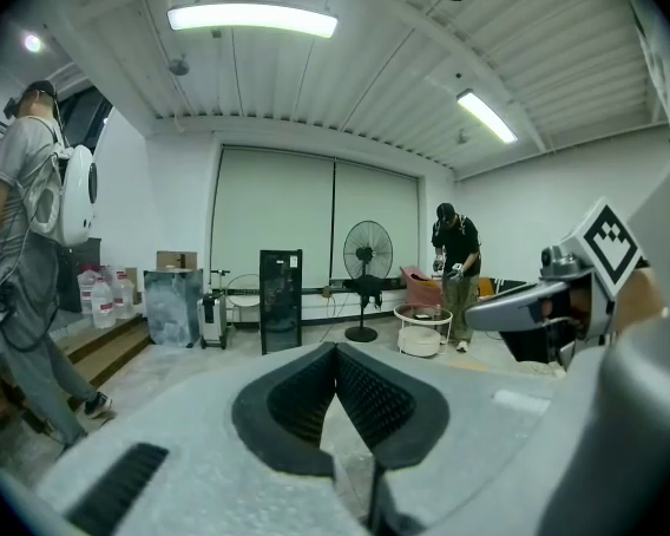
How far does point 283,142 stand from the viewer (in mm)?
2238

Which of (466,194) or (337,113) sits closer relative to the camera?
(337,113)

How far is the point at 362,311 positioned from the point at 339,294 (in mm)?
619

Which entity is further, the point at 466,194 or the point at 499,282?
the point at 466,194

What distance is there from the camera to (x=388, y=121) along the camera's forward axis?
6.849 feet

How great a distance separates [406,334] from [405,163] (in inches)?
115.93

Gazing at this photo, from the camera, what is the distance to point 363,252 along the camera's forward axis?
7.289 ft

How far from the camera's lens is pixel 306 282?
277.3cm

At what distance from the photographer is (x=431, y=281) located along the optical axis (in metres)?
2.77

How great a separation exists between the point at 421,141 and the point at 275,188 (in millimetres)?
2614

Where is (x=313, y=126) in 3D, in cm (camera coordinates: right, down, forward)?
(-34.7, -220.6, 229.5)

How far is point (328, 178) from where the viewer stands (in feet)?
8.96

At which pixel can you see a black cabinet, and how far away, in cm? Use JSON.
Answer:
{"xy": [281, 299], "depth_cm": 163.5}

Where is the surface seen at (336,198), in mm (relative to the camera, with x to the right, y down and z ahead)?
(29, -1145, 2807)

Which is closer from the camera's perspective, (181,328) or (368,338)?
(181,328)

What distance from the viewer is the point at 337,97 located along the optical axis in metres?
1.71

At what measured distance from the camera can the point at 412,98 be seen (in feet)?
5.16

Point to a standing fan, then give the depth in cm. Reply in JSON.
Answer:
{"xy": [367, 255], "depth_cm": 223.3}

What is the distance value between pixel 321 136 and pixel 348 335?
2962 mm
